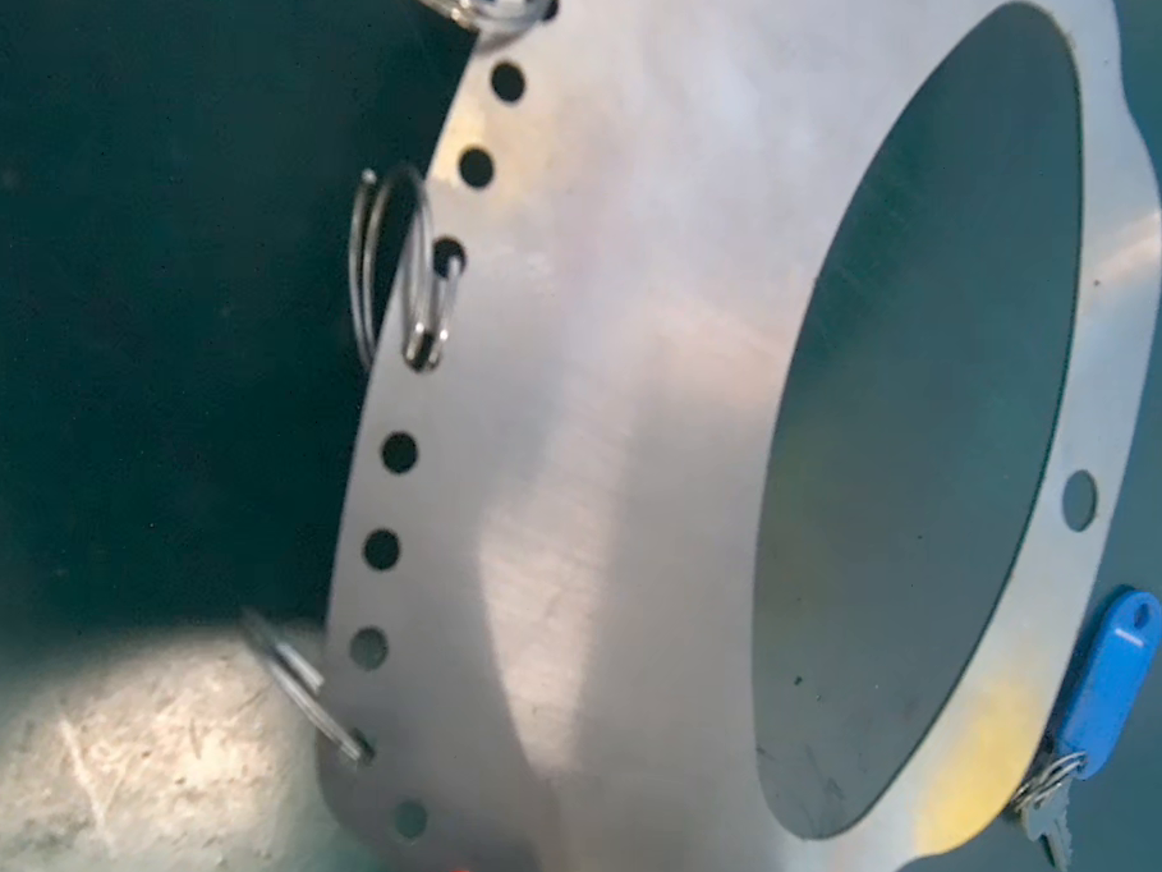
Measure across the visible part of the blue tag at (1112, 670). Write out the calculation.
Physical size ~ 4.2 cm
Edge pixels: (1077, 752), (1145, 593)
Apparent size = sqrt((1145 - 1077)**2 + (752 - 593)**2) = 173 px
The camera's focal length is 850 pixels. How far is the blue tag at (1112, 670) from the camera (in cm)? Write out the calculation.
Depth = focal length * physical size / apparent size = 850 * 4.2 / 173 = 20.6 cm
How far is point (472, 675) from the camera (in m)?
0.101
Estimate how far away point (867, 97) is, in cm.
10.8
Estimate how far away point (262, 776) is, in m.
0.117
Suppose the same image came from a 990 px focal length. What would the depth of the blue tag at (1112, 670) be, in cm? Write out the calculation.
Depth = focal length * physical size / apparent size = 990 * 4.2 / 173 = 24.0 cm
